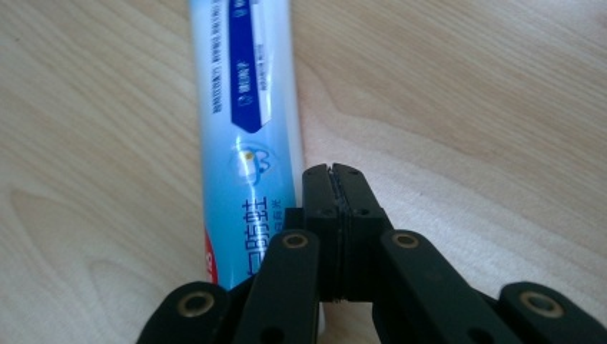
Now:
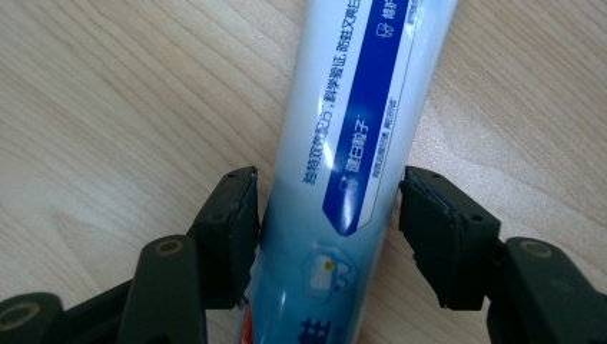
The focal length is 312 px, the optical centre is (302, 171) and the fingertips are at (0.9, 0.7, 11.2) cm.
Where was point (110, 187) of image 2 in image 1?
[64, 164]
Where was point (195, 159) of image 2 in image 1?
[135, 136]
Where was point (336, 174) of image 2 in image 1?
[234, 98]
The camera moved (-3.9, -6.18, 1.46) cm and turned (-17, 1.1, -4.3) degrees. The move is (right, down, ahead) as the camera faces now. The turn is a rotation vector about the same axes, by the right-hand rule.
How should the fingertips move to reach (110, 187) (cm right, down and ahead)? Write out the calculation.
Match in image 1: (64, 164)
Lens distortion: small
With the camera's turn undone = (64, 164) rotated by (17, -1.1, 4.3) degrees = (44, 47)
Shift in y = 47 - 187 = -140 px
Pixels from centre = 47 - 171 = -124 px
Depth = (focal length * move down - pixels from centre * move ahead) / shift = (312 * (-6.18) - (-124) * 1.46) / (-140) = (-1928.16 - (-181.04)) / (-140) = -1747.12 / (-140) = 12.5 cm
Right of the camera = (x - centre x) * depth / focal length = (110 - 302) * 12.5 / 312 = -7.7 cm
Down from the camera = (y - centre y) * depth / focal length = (187 - 171) * 12.5 / 312 = 0.6 cm
From the fingertips = (right, down, depth) - fingertips = (-7.7, 0.6, 12.5) - (0.9, 0.7, 11.2) = (-8.6, -0.1, 1.3) cm
Between the fingers? no
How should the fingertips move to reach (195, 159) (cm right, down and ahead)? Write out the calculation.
Match in image 1: (135, 136)
Lens distortion: small
With the camera's turn undone = (135, 136) rotated by (17, -1.1, 4.3) degrees = (119, 20)
Shift in y = 20 - 159 = -139 px
Pixels from centre = 20 - 171 = -151 px
Depth = (focal length * move down - pixels from centre * move ahead) / shift = (312 * (-6.18) - (-151) * 1.46) / (-139) = (-1928.16 - (-220.46)) / (-139) = -1707.7 / (-139) = 12.3 cm
Right of the camera = (x - centre x) * depth / focal length = (195 - 302) * 12.3 / 312 = -4.2 cm
Down from the camera = (y - centre y) * depth / focal length = (159 - 171) * 12.3 / 312 = -0.5 cm
From the fingertips = (right, down, depth) - fingertips = (-4.2, -0.5, 12.3) - (0.9, 0.7, 11.2) = (-5.1, -1.2, 1.1) cm
Between the fingers? no
